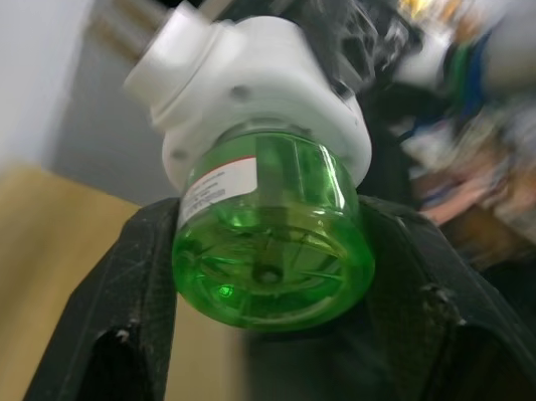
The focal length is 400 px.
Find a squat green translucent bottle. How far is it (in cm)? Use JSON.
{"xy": [273, 256], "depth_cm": 7.7}
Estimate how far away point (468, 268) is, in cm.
6.8
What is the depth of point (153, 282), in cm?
6.7
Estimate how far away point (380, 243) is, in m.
0.079
